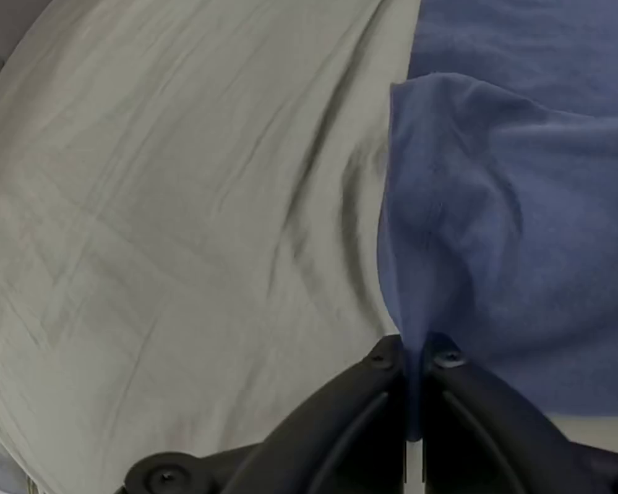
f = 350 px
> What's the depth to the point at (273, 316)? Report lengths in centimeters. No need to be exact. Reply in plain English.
The distance between the lens and the point at (273, 316) is 13 cm.
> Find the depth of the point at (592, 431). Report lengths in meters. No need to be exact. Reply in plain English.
The point at (592, 431) lies at roughly 0.09 m from the camera.
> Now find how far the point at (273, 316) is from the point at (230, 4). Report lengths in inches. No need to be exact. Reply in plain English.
The actual distance between the point at (230, 4) and the point at (273, 316) is close to 8 in.
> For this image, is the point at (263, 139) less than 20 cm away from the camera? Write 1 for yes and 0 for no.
1
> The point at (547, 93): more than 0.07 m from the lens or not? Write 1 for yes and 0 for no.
1
